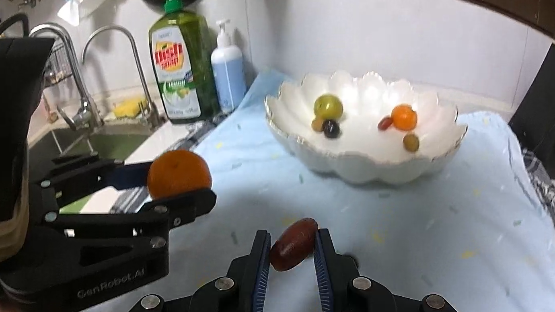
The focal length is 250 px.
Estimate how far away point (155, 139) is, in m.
0.423
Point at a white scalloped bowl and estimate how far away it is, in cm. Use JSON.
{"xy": [387, 163], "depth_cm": 22.4}
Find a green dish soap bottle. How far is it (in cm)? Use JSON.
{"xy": [182, 47], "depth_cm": 35.9}
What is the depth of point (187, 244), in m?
0.229
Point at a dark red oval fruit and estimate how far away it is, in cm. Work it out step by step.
Location: (296, 243)
Endpoints: (284, 231), (305, 258)
Span in the image = √((305 - 284)² + (258 - 231)²) = 34 px
Actual span ≈ 1.6 cm
Depth = focal length · actual span / span in the image = 250 · 1.6 / 34 = 11.8 cm
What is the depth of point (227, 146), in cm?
36.8
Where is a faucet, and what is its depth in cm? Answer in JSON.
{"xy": [88, 116], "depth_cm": 51.2}
